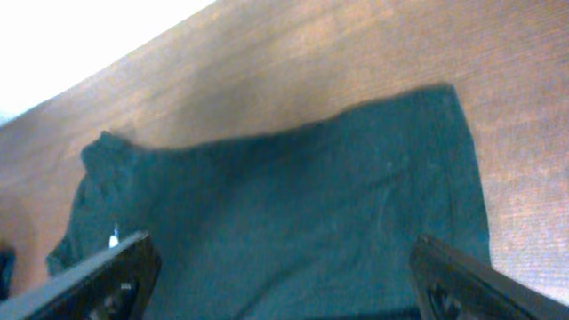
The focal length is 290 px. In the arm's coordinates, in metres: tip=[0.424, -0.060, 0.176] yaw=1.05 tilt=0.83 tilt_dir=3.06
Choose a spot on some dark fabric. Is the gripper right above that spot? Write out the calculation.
Dark fabric: pixel (285, 214)
Where the gripper would land: (369, 255)
Error right in the picture ≈ -0.080 m
Error up in the picture ≈ 0.039 m
Picture right, in the arm's axes = (cos(yaw), sin(yaw)) = (cos(1.05), sin(1.05)) = (0.498, 0.867)
Picture up, in the arm's axes = (-sin(yaw), cos(yaw)) = (-0.867, 0.498)
Move = error right × picture right + error up × picture up = -0.080 × (0.498, 0.867) + 0.039 × (-0.867, 0.498) = (-0.074, -0.050) m
Goal = tip + move = (0.424, -0.060) + (-0.074, -0.050) = (0.350, -0.110) m
Distance to move = √((-0.074)² + (-0.050)²) = 0.089 m
Lined up (within 0.02 m)? 0.089 ≥ 0.02, so no
